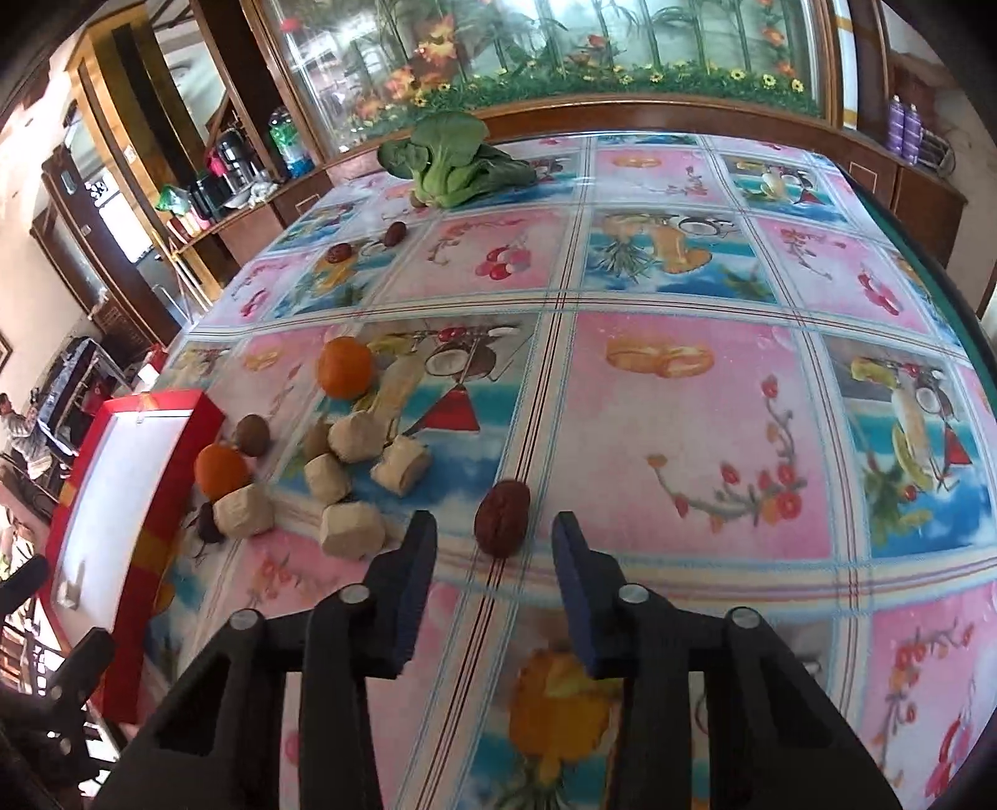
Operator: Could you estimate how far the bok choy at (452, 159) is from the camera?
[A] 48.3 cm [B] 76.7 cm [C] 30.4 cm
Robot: C
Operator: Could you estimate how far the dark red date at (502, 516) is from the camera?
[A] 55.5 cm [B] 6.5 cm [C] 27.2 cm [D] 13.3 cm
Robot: D
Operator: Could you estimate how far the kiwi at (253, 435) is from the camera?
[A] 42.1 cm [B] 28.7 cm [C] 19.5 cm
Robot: C
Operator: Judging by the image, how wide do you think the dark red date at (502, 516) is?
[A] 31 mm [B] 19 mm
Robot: B
